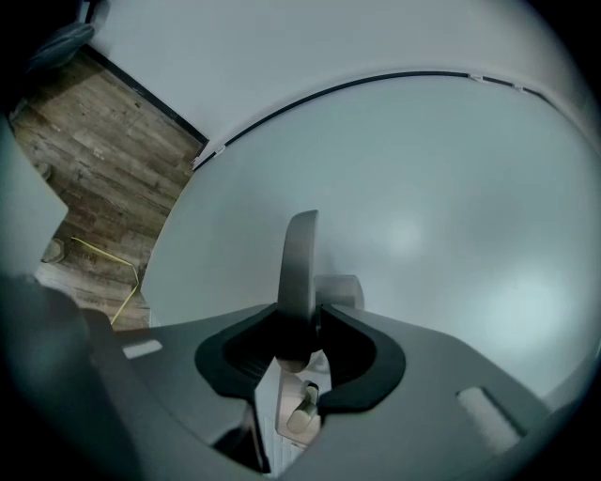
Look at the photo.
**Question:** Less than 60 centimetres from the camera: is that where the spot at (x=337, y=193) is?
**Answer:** Yes

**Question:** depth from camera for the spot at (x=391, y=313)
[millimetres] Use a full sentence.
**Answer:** Along the camera's viewing axis, the spot at (x=391, y=313) is 151 millimetres out.

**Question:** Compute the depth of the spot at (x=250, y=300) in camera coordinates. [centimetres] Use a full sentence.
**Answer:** From the viewpoint of this photo, the spot at (x=250, y=300) is 24.3 centimetres away.

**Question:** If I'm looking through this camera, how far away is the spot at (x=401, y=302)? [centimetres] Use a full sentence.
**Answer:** From the lens, the spot at (x=401, y=302) is about 15.0 centimetres away.

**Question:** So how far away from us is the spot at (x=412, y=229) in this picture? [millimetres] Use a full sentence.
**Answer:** The spot at (x=412, y=229) appears at a camera distance of 173 millimetres.

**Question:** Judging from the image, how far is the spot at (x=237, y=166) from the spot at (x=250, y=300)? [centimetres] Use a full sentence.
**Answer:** A straight line from the spot at (x=237, y=166) to the spot at (x=250, y=300) would be 47.9 centimetres long.

